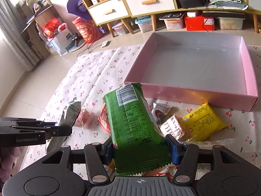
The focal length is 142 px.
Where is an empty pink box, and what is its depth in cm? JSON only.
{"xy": [190, 89], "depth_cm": 22.2}
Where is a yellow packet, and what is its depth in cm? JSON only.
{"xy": [204, 122], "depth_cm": 20.6}
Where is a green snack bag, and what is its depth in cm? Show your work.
Location: (133, 124)
Opposite edges: (111, 134), (155, 123)
Span in pixels = sqrt((155 - 111)^2 + (134 - 123)^2) = 45 px
Physical span: about 3.8 cm
Distance = focal length * physical span / span in pixels = 142 * 3.8 / 45 = 12.0 cm
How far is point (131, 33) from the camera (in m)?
1.218
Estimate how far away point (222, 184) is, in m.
0.047
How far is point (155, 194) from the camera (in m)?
0.047
